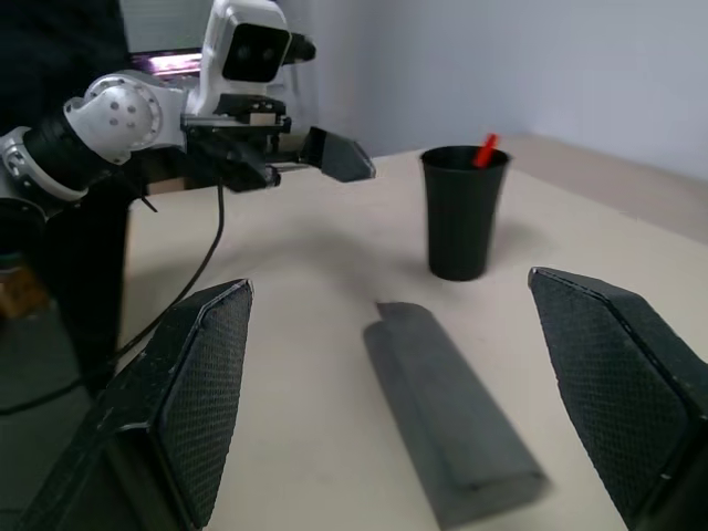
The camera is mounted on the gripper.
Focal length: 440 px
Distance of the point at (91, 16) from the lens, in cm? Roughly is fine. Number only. 87
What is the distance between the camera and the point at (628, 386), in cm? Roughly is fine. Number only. 7
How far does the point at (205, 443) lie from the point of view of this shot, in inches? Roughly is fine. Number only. 3
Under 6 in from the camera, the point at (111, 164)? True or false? false
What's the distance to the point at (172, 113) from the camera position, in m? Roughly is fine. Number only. 0.33
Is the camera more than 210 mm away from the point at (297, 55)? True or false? true
